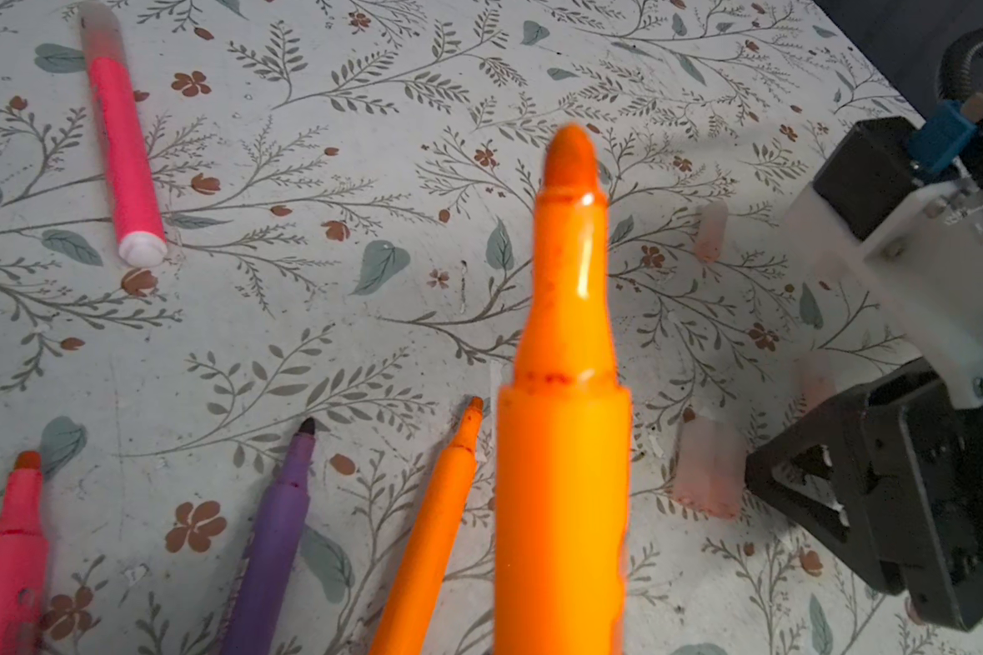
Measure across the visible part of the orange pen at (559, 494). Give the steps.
Actual span ≈ 1.4 cm
Edge pixels: (496, 493), (627, 496)
Span in pixels = sqrt((627 - 496)^2 + (496 - 493)^2) = 131 px
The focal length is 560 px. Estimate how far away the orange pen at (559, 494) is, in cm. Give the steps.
Distance from the camera = focal length * actual span / span in pixels = 560 * 1.4 / 131 = 6.0 cm
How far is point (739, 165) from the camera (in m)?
0.39
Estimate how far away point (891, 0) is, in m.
0.60
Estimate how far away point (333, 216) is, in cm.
25.8
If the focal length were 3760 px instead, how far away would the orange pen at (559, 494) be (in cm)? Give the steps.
Distance from the camera = focal length * actual span / span in pixels = 3760 * 1.4 / 131 = 40.2 cm
